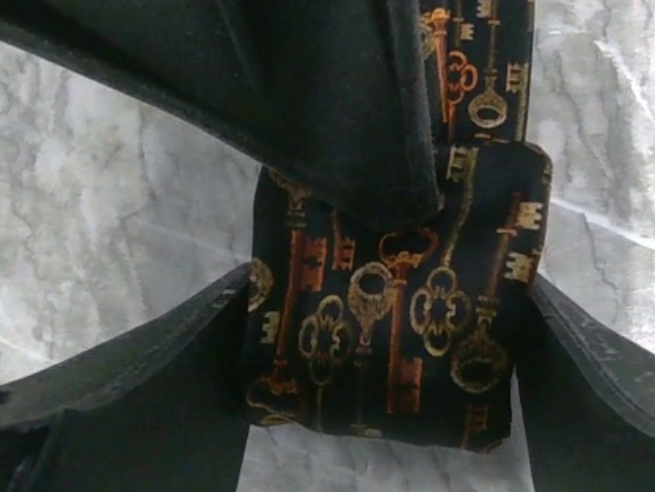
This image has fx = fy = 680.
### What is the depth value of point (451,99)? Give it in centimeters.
Approximately 13.3 cm.

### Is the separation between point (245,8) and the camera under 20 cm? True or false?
True.

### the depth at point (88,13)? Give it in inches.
Close to 3.4 in.

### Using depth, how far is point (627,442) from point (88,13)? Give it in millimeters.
Somewhere around 80 mm.

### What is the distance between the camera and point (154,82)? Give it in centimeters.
I'd estimate 9.5 cm.

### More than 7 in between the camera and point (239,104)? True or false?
False.

